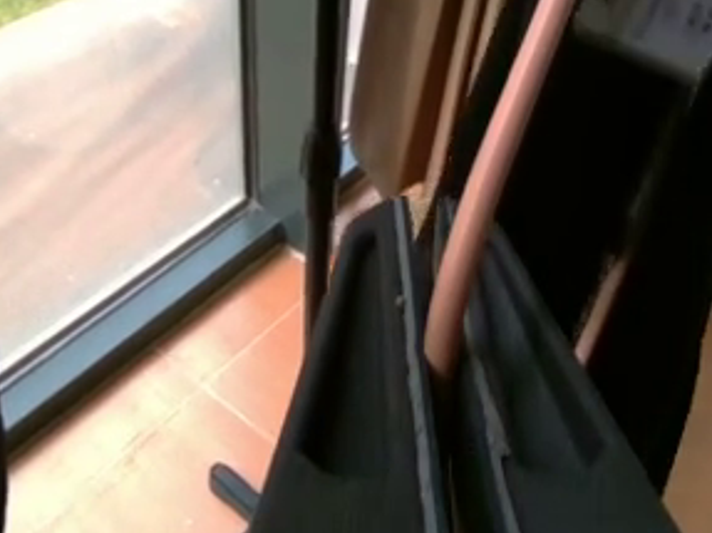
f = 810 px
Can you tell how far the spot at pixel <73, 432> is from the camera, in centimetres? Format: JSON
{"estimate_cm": 129.8}
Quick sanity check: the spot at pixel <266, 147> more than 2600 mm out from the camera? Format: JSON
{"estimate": false}
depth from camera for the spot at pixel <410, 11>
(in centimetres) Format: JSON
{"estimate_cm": 131.8}
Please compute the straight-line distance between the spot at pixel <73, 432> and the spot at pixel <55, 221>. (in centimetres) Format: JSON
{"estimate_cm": 34.1}
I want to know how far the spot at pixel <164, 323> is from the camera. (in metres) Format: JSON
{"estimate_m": 1.441}
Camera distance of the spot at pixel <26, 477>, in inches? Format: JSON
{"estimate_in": 49.2}
